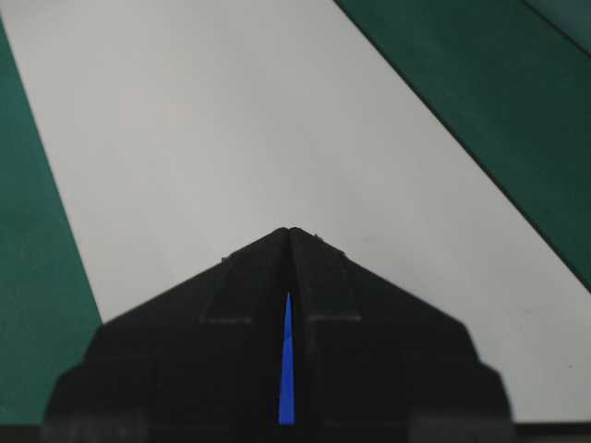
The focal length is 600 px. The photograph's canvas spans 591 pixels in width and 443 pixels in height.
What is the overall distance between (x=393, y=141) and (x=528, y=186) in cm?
7.8

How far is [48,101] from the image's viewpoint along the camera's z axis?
16.21 inches

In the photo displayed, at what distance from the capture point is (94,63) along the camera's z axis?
1.387ft

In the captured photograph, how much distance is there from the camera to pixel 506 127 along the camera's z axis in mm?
351

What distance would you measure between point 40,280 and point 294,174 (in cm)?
15.5

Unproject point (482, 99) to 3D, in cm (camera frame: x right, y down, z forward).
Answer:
(11.5, -8.0, 36.5)

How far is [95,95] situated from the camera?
406mm

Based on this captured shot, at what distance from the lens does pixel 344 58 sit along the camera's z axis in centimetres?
38.7

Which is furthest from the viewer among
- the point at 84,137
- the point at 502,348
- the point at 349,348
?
the point at 84,137

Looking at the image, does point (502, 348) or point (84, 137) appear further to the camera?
point (84, 137)

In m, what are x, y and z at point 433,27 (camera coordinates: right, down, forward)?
(0.095, -0.136, 0.401)

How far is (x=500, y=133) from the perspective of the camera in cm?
35.0

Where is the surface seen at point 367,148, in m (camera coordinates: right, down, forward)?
(0.044, -0.048, 0.348)

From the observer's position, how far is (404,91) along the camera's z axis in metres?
0.370

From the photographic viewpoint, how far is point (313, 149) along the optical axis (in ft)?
1.158

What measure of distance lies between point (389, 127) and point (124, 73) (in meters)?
0.187

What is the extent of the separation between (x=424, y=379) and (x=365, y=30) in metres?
0.371

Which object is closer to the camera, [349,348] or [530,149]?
[349,348]

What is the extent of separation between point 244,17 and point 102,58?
10.4 centimetres

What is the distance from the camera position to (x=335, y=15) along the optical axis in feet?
1.347

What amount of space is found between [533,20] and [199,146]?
230 millimetres

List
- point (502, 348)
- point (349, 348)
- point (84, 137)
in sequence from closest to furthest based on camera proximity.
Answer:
point (349, 348), point (502, 348), point (84, 137)
